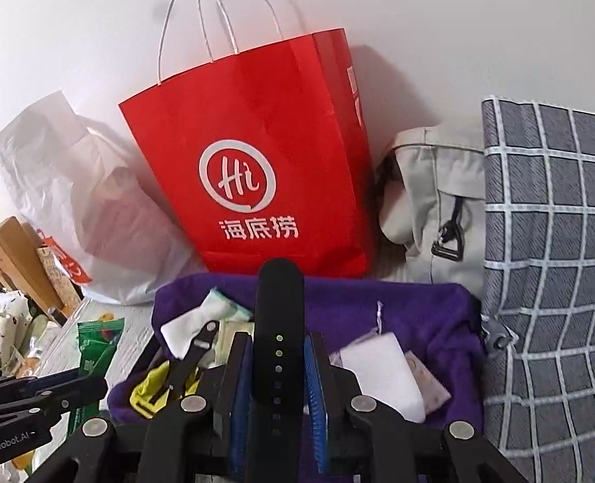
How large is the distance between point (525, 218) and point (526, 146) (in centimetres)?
5.4

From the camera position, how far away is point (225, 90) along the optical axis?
261mm

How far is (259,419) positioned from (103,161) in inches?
15.01

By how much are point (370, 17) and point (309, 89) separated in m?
0.147

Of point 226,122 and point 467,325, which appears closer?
point 467,325

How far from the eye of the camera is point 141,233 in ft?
1.278

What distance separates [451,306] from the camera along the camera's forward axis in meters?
0.275

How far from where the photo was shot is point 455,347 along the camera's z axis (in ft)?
0.784

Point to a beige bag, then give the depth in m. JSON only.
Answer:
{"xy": [434, 197], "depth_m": 0.289}

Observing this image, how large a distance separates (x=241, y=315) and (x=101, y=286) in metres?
0.221

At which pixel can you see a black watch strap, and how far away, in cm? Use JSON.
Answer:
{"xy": [277, 323], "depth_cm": 12.2}

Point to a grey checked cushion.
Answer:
[586, 244]

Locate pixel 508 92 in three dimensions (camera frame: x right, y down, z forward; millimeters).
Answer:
(247, -176, 289)

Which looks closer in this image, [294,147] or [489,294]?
[489,294]

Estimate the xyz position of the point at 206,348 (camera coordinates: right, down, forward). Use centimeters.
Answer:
(-9.4, 11.0, 31.1)

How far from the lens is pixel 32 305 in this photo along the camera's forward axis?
876mm

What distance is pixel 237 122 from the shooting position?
278 millimetres

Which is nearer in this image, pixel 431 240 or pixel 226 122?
pixel 226 122

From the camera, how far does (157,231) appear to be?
1.335 feet

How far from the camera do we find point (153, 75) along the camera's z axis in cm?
38.1
